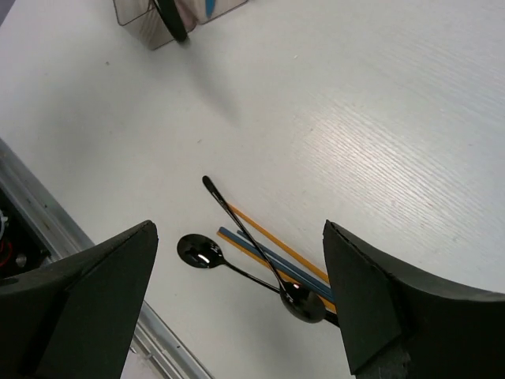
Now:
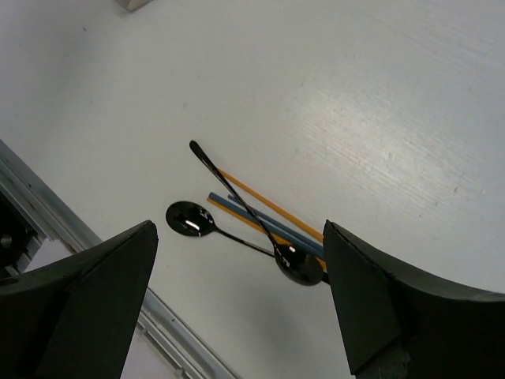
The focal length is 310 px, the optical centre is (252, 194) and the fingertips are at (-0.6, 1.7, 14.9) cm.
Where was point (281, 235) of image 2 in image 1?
[287, 273]
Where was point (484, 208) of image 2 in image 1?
[482, 259]
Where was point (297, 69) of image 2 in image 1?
[307, 114]
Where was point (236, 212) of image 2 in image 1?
[244, 247]
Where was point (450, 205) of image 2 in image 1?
[449, 254]
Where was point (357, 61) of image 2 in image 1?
[365, 111]
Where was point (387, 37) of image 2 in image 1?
[394, 90]
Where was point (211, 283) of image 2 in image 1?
[218, 315]
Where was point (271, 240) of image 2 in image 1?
[276, 276]
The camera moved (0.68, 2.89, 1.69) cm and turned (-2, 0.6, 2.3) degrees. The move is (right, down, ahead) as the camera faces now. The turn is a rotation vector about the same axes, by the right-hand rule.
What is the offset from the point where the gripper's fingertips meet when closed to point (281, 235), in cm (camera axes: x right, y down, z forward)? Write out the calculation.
Match in image 1: (287, 273)
Lens distortion: small
With the camera's turn undone = (287, 273) rotated by (2, -0.6, -2.3) degrees = (286, 260)
Shift in y = 260 - 235 = 25 px
Pixels from centre = 260 - 194 = 66 px
Depth = (focal length * move down - pixels from centre * move ahead) / shift = (310 * 2.89 - 66 * 1.69) / 25 = (895.9 - 111.54) / 25 = 784.36 / 25 = 31.4 cm
Right of the camera = (x - centre x) * depth / focal length = (281 - 252) * 31.4 / 310 = 2.9 cm
Down from the camera = (y - centre y) * depth / focal length = (235 - 194) * 31.4 / 310 = 4.2 cm
From the fingertips = (right, down, depth) - fingertips = (2.9, 4.2, 31.4) - (-0.6, 1.7, 14.9) = (3.5, 2.5, 16.5) cm
Would closing now pinch that exact spot? no
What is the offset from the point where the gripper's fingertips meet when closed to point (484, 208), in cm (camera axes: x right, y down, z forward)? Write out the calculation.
Match in image 1: (482, 259)
Lens distortion: small
With the camera's turn undone = (482, 259) rotated by (2, -0.6, -2.3) degrees = (478, 238)
Shift in y = 238 - 208 = 30 px
Pixels from centre = 238 - 194 = 44 px
Depth = (focal length * move down - pixels from centre * move ahead) / shift = (310 * 2.89 - 44 * 1.69) / 30 = (895.9 - 74.36) / 30 = 821.54 / 30 = 27.4 cm
Right of the camera ≈ 20.8 cm
Down from the camera ≈ 1.3 cm
From the fingertips = (right, down, depth) - fingertips = (20.8, 1.3, 27.4) - (-0.6, 1.7, 14.9) = (21.4, -0.4, 12.5) cm
Would closing now pinch that exact spot? no
